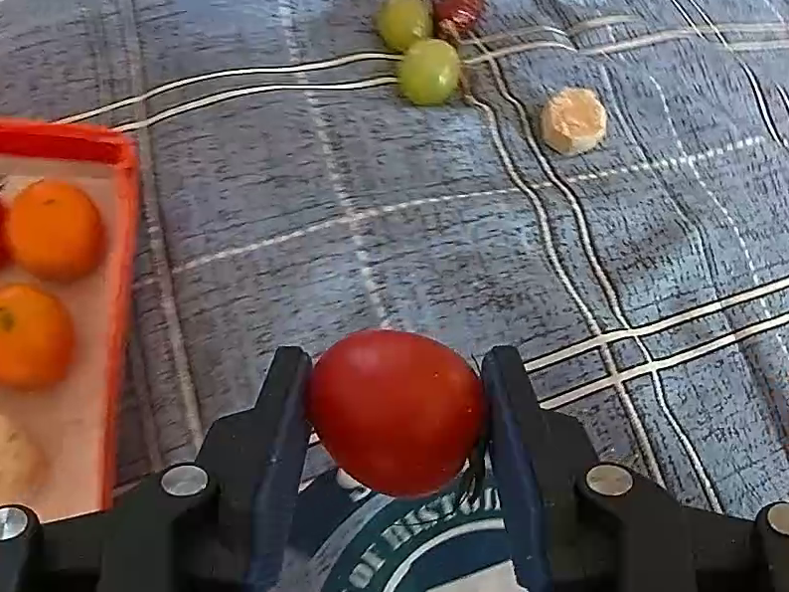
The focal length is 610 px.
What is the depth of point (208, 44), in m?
0.263
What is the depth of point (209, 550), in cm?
7.0
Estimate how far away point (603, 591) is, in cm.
6.5
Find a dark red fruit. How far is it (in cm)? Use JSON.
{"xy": [461, 8], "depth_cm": 26.9}
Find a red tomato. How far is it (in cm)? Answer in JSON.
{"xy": [398, 411], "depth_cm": 10.3}
